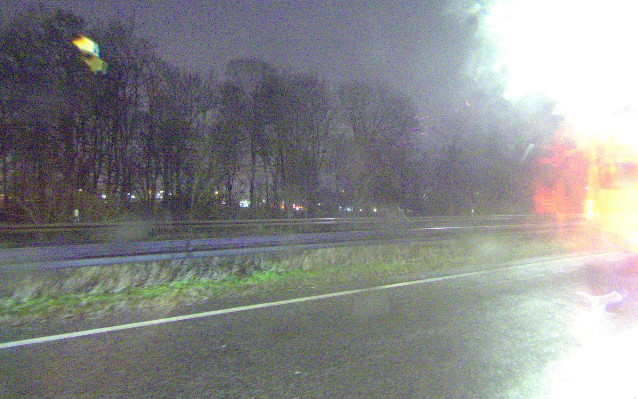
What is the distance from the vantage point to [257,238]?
6181 mm

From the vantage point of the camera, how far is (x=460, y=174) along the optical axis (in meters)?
62.5

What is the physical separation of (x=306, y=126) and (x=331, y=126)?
8.50 feet

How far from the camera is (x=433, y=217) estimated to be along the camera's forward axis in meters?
23.1

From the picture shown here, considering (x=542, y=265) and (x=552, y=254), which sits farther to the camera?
(x=552, y=254)

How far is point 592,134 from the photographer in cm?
804

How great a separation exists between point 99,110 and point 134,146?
45.0ft

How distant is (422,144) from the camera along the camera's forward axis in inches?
1658

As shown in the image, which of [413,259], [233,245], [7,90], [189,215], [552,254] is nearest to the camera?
[233,245]

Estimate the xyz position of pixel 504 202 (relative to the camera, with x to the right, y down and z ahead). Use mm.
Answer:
(19057, 323, 35124)

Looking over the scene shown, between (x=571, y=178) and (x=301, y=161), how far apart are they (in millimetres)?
18337

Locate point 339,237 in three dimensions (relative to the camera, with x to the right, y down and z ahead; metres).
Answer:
(0.44, 0.78, 7.22)

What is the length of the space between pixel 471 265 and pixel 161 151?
1014 inches

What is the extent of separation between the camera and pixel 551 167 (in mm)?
34718

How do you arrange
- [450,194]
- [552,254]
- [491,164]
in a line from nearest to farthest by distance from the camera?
[552,254], [491,164], [450,194]

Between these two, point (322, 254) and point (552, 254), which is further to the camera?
point (552, 254)

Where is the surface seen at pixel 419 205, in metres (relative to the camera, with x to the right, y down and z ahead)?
(18.92, 1.08, 64.57)

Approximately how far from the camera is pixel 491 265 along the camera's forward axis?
294 inches

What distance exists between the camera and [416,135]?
41133mm

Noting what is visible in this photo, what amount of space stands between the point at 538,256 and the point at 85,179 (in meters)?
31.3

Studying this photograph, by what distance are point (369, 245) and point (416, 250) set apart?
4.47 ft

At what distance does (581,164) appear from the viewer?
8102mm

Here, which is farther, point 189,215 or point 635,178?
point 189,215
